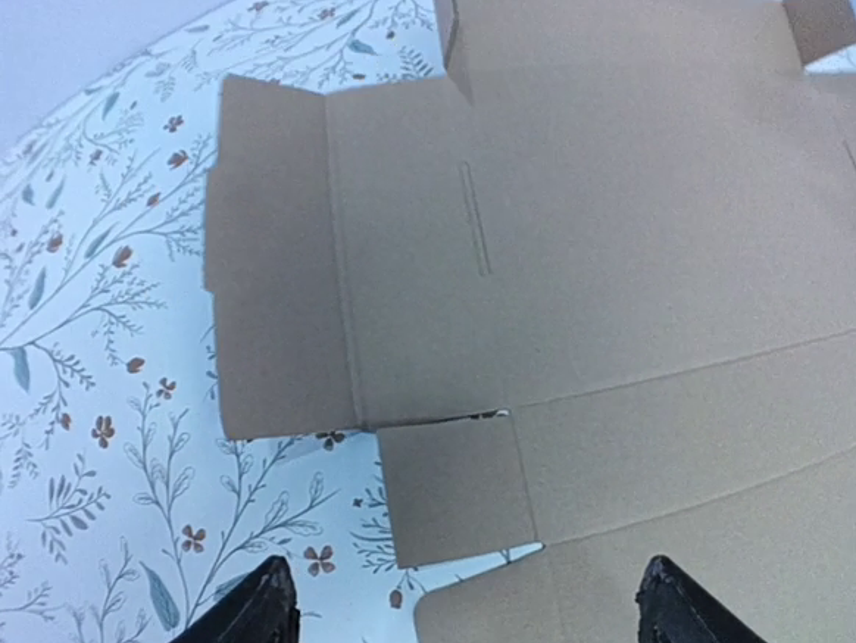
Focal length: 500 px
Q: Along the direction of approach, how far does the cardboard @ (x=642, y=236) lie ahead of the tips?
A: approx. 0.181m
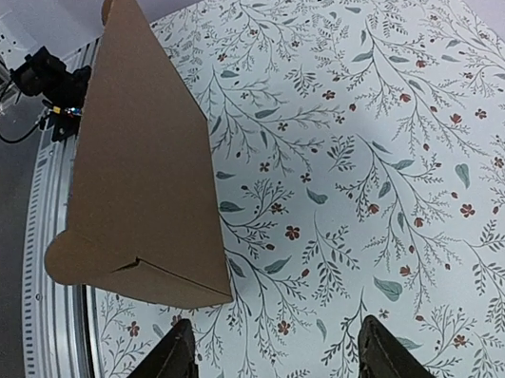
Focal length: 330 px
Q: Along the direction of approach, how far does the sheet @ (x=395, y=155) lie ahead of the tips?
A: approx. 0.279m
